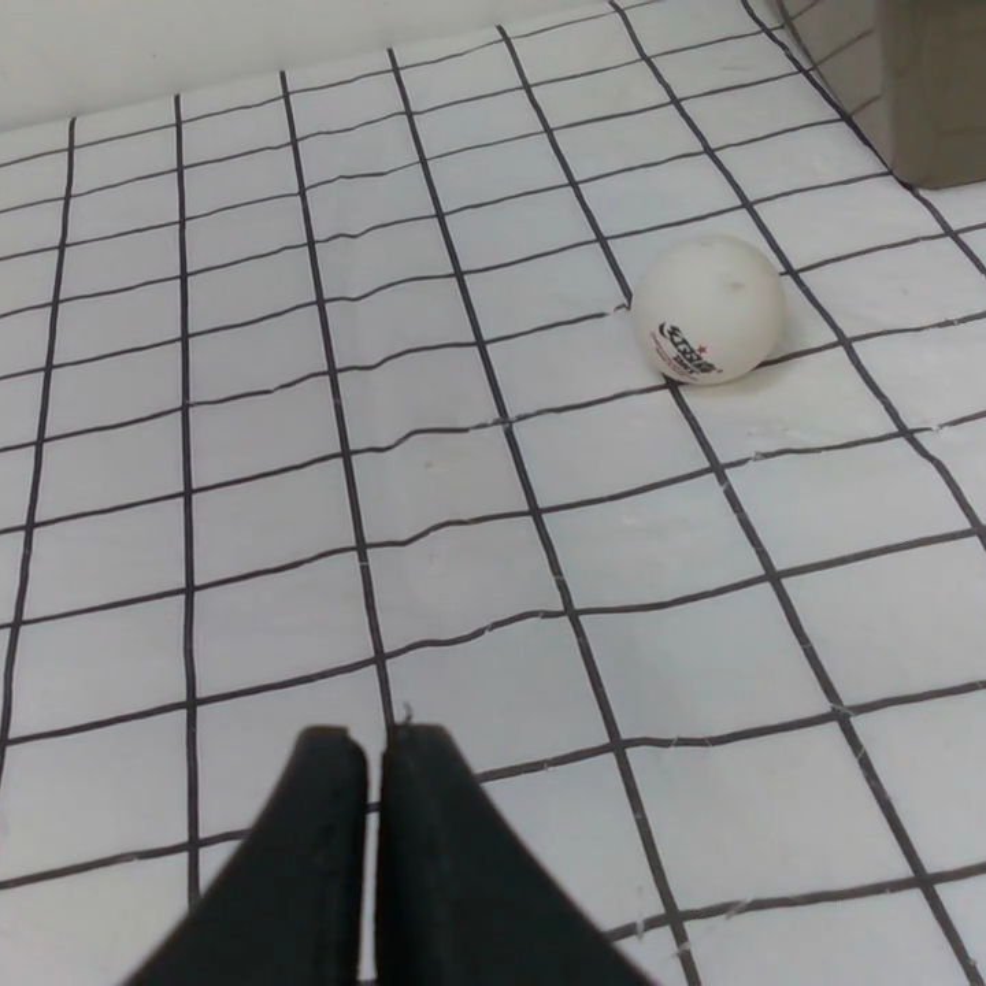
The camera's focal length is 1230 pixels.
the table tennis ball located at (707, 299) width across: 3.8 centimeters
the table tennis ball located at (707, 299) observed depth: 31.8 centimeters
